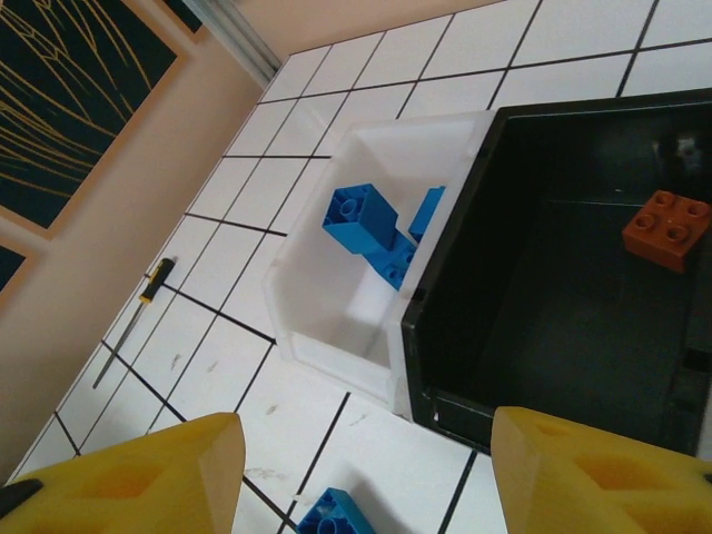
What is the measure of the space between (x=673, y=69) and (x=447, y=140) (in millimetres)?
162

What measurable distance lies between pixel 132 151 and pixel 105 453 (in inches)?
25.49

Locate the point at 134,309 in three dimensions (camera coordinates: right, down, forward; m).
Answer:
(-0.284, 0.049, 0.561)

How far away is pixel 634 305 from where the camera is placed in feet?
0.76

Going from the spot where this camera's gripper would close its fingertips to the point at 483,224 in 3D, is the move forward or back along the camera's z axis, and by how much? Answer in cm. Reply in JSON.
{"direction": "forward", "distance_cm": 14.9}

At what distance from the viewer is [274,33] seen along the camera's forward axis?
0.67 meters

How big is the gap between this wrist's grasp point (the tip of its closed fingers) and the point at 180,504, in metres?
0.04

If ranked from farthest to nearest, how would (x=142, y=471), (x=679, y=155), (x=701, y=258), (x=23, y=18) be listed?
1. (x=23, y=18)
2. (x=679, y=155)
3. (x=701, y=258)
4. (x=142, y=471)

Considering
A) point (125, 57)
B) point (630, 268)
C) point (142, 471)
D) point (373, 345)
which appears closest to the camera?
point (142, 471)

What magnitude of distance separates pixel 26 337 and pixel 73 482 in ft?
2.08

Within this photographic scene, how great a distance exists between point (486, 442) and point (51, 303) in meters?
0.59

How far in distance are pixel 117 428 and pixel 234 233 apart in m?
0.24

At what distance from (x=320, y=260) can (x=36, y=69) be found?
484mm

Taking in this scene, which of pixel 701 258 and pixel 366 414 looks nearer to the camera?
pixel 701 258

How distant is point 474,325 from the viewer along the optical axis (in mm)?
252

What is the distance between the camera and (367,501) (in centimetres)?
26.7

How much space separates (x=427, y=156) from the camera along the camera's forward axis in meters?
0.31

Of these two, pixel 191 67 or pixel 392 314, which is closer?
pixel 392 314

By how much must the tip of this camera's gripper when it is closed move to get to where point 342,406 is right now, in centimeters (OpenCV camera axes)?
(-1.2, 6.1, 21.8)

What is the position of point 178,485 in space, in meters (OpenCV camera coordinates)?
(-0.026, 0.031, 0.064)

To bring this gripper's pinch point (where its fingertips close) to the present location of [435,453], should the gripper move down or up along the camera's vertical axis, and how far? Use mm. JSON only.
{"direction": "down", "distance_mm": 73}

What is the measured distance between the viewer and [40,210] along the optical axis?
1.832 feet

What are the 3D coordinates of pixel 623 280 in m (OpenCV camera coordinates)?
(0.148, 0.005, 0.241)

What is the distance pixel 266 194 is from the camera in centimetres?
51.6

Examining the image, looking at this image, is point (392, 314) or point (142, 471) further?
point (392, 314)

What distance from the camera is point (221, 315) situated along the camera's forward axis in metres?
0.45

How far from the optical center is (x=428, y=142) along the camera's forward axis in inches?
11.64
